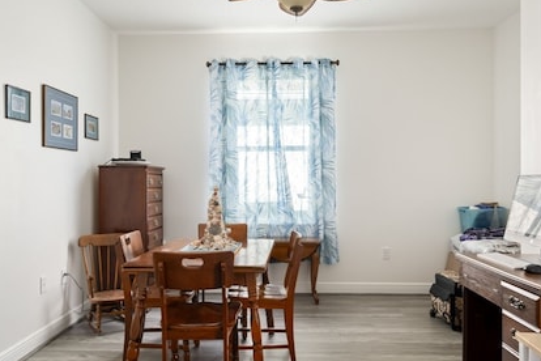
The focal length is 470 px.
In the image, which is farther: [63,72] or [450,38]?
[450,38]

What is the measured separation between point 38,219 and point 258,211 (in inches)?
89.7

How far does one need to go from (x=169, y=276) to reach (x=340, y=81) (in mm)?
3461

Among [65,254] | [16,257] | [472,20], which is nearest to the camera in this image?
[16,257]

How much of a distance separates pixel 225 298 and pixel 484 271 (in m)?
1.32

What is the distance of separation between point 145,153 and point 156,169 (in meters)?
0.56

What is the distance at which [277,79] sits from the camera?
5148 millimetres

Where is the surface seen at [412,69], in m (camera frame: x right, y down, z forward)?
(1.54, -1.20, 5.23)

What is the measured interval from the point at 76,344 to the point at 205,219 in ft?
6.66

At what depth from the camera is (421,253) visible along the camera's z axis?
517 cm

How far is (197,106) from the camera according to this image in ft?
17.2

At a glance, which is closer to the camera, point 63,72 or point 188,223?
point 63,72

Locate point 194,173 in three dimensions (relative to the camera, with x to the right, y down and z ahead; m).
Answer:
(-0.85, -0.08, 5.24)

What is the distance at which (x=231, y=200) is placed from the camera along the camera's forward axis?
513 cm

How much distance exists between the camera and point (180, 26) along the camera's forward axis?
506cm

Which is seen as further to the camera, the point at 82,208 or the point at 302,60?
the point at 302,60

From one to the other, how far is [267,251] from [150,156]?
246 centimetres

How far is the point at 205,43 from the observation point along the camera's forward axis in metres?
5.24

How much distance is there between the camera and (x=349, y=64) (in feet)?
17.1

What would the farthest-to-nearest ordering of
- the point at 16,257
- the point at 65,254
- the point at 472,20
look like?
the point at 472,20
the point at 65,254
the point at 16,257

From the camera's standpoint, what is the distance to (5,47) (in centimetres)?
310

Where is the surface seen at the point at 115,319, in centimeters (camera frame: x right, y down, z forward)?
(-139, 125, 418)

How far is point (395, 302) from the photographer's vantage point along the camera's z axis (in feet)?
15.7
